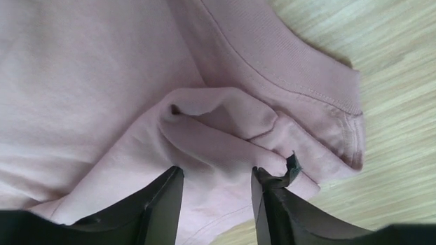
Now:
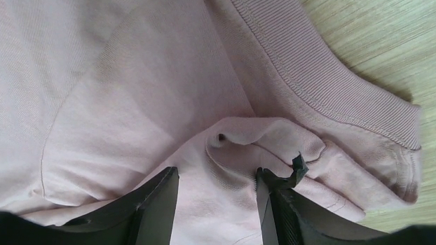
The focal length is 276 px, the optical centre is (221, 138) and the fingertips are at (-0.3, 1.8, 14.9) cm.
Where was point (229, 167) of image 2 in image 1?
[184, 143]
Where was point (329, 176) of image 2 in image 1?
[284, 147]
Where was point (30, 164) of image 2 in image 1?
out of view
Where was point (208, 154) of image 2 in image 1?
[161, 131]
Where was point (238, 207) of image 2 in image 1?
[197, 190]
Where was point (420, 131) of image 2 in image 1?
[361, 99]
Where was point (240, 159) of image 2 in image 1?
[195, 134]
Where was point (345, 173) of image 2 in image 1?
[298, 144]
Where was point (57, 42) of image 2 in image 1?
out of view
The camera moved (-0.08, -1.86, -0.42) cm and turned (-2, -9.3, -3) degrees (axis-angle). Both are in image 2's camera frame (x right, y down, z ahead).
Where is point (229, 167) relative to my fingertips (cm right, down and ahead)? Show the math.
In image 1: (184, 143)
Lens distortion: small
Without the rotation = (184, 143) rotated by (2, 9.3, 3) degrees = (229, 133)
Shift in y = 133 − 167 = -34 px
Pixels from centre = 133 − 138 = -5 px
Depth = (focal length × move down − pixels from centre × move ahead) ÷ shift = (276 × (-1.86) − (-5) × (-0.42)) ÷ (-34) = (-513.36 − 2.1) ÷ (-34) = -515.46 ÷ (-34) = 15.2 cm
Right of the camera = (x − centre x) × depth ÷ focal length = (229 − 221) × 15.2 ÷ 276 = 0.4 cm
Down from the camera = (y − centre y) × depth ÷ focal length = (167 − 138) × 15.2 ÷ 276 = 1.6 cm
From the fingertips = (right, down, depth) − fingertips = (0.4, 1.6, 15.2) − (-0.3, 1.8, 14.9) = (0.7, -0.2, 0.3) cm
Would closing now pinch that exact spot? yes
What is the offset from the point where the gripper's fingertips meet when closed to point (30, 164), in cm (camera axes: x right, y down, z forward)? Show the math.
In image 1: out of view, so can't triangulate
Depth ≈ 21.9 cm
Right of the camera ≈ -15.4 cm
Down from the camera ≈ 2.0 cm
From the fingertips = (right, down, depth) − fingertips = (-15.4, 2.0, 21.9) − (-0.3, 1.8, 14.9) = (-15.1, 0.2, 7.0) cm
Would closing now pinch that exact spot? no
